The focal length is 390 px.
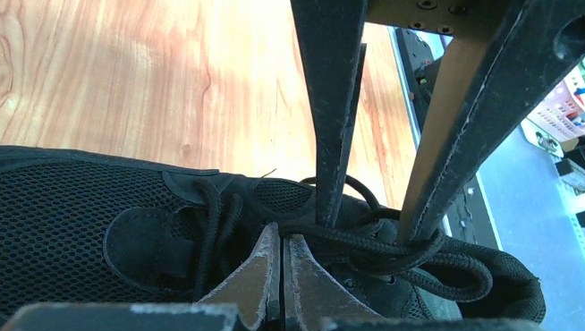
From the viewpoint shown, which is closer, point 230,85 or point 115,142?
point 115,142

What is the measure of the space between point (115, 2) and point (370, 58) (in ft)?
0.928

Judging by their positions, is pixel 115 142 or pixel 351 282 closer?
pixel 351 282

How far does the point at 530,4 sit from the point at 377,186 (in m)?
0.277

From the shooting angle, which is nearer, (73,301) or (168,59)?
(73,301)

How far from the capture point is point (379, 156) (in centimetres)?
37.3

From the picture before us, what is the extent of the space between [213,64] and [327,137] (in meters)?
0.198

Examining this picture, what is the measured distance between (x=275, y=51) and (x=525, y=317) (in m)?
0.263

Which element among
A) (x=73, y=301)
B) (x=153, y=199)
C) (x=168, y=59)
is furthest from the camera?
(x=168, y=59)

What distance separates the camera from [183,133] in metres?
0.238

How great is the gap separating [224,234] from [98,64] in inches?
5.88

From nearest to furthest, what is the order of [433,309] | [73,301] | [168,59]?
1. [73,301]
2. [433,309]
3. [168,59]

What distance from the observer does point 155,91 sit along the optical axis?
0.780 ft

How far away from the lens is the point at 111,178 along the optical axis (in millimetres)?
128

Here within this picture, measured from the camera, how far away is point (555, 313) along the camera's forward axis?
48.4 cm

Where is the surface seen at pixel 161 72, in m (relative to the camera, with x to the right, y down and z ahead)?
(-0.084, -0.059, 0.248)

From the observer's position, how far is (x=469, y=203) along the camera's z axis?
1.468 ft

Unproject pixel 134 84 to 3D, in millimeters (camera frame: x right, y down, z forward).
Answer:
(-94, -48, 231)

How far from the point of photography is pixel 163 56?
0.255m

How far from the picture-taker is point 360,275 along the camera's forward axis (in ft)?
0.459

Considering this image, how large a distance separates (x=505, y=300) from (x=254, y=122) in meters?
0.191

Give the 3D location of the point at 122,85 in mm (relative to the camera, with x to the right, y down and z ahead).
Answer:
(-99, -46, 225)

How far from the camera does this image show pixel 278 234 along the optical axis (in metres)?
0.132
